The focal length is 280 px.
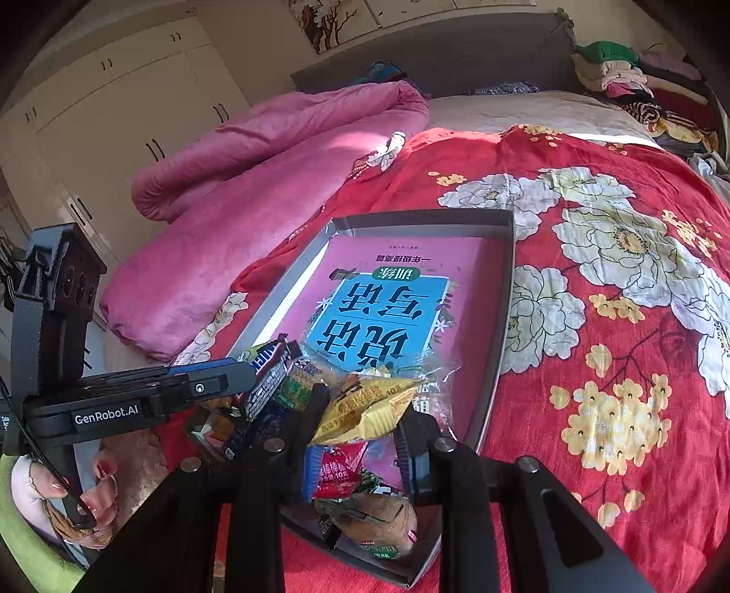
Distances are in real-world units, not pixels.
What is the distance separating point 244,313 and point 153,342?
152 mm

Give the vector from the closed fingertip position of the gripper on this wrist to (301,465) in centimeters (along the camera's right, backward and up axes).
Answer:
(-1.9, 5.4, -0.8)

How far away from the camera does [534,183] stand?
0.292 meters

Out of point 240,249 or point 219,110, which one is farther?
point 219,110

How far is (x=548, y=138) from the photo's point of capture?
1.177ft

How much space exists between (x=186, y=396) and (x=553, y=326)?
0.238 metres

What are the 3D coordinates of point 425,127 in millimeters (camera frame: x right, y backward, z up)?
(208, -739, 622)

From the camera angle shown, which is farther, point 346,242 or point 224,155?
point 224,155

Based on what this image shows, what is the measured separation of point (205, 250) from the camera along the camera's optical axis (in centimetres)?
35.8

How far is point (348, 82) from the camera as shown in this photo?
1.546 meters

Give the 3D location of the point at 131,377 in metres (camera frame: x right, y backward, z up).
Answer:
(-0.163, -0.145, -0.041)

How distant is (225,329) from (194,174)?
55.7 cm

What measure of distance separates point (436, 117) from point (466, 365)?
1.068 metres

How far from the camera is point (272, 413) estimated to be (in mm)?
178

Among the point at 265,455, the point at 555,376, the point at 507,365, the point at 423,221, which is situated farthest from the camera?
the point at 423,221

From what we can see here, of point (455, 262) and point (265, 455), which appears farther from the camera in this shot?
point (455, 262)

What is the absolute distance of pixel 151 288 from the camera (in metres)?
0.318

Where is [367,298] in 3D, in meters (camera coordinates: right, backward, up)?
(0.005, -0.267, 0.020)

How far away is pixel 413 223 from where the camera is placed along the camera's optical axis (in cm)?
29.8

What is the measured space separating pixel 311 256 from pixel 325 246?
28 mm

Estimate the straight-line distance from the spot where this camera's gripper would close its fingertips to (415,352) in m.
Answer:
0.088

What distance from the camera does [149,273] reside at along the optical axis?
32.3 cm

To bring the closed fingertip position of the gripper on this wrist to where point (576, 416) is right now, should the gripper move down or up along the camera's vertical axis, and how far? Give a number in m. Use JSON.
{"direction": "down", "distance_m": 0.022}

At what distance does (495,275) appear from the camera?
0.729ft

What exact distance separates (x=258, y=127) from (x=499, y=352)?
78.1 cm

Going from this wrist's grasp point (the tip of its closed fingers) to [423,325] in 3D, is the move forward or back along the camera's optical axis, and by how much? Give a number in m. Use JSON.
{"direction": "forward", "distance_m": 0.091}

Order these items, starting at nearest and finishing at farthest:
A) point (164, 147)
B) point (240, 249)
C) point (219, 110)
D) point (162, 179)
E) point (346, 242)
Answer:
point (346, 242) → point (240, 249) → point (162, 179) → point (164, 147) → point (219, 110)
